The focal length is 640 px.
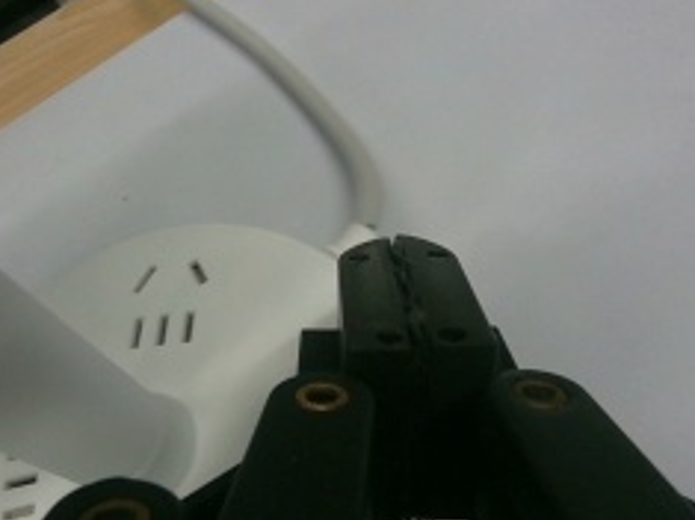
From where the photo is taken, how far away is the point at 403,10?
0.229 meters

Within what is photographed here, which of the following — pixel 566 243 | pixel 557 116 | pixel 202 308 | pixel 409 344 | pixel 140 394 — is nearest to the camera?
pixel 409 344

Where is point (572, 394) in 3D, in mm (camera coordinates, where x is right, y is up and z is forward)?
(26, -16, 75)

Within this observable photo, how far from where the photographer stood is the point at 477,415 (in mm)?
80

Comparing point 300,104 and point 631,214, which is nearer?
point 631,214

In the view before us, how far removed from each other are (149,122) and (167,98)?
12 millimetres

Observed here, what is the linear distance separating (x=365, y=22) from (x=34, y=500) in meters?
0.183

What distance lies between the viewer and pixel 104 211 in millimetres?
212

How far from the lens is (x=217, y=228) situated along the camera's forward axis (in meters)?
0.155

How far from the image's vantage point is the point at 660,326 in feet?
0.488

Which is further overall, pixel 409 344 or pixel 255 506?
pixel 409 344

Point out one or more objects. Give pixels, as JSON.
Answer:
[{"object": "cord", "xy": [282, 81]}]

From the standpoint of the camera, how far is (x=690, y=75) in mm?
185

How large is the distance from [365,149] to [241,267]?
0.069 meters

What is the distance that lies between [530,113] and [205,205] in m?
0.103

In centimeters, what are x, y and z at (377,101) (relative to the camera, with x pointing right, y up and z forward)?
(0.9, 5.1, 20.8)

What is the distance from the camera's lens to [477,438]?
0.261 ft

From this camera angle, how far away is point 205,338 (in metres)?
0.139
